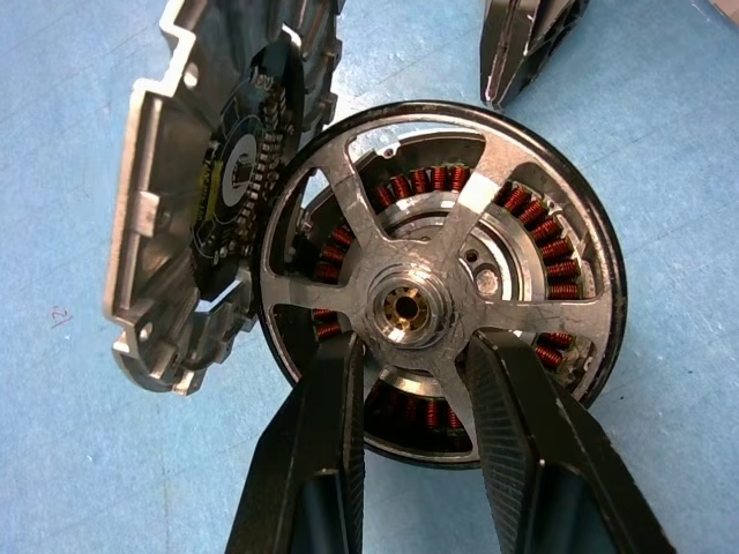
- the spoked rotor at (404, 309) depth (cm): 9.4
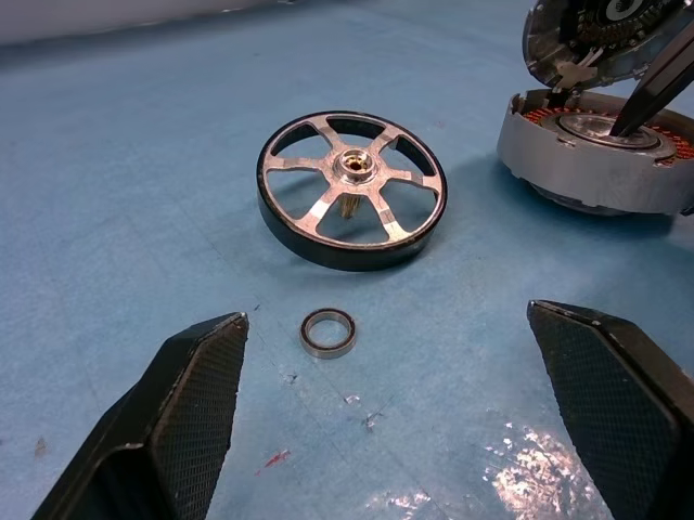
- pixel (230, 76) depth (cm): 34.1
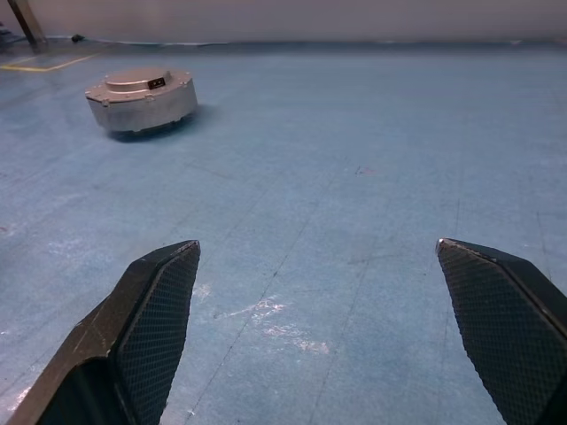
- the housing at (142, 98) depth (cm): 29.1
